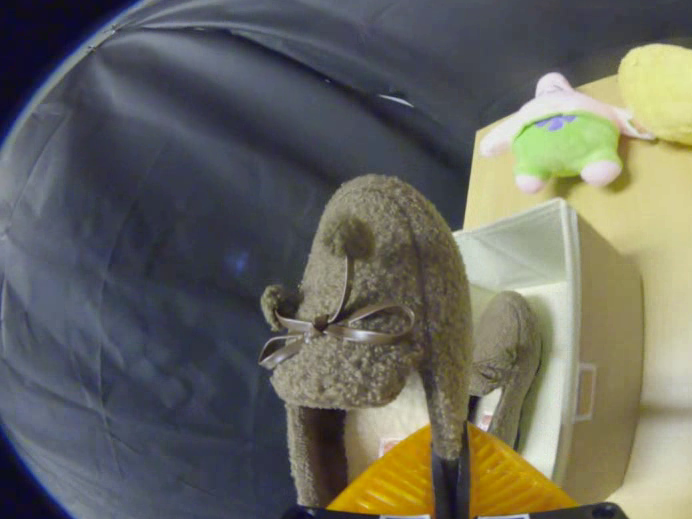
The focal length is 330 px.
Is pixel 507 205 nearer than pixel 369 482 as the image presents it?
No

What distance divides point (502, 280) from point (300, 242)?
18.62 inches

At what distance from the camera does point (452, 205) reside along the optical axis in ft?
2.706

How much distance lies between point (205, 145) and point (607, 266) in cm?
74.8

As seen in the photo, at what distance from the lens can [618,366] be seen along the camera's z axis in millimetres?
160

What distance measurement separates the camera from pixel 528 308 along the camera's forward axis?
0.294m

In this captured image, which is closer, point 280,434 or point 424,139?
point 280,434

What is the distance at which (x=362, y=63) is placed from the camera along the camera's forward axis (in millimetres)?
640

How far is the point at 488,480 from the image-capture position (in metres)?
0.076

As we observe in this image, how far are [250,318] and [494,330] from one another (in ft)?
1.711

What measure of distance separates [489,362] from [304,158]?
63.3cm

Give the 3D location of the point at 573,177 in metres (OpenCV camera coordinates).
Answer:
(0.294, -0.142, 0.357)

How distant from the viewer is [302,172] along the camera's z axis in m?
0.725

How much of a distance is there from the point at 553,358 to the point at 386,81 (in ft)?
2.416

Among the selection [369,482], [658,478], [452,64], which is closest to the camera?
[369,482]

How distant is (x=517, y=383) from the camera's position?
26.2 cm

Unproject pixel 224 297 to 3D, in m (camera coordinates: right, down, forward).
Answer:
(-0.260, 0.080, 0.657)

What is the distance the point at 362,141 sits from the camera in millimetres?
735

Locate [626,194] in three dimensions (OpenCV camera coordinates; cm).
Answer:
(31.3, -10.4, 27.4)

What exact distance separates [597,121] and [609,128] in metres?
0.017

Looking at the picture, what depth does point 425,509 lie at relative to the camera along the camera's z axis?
6.7 centimetres

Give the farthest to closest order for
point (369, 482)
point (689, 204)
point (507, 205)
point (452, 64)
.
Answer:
point (452, 64), point (507, 205), point (689, 204), point (369, 482)

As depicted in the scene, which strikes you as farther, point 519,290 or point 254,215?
point 254,215
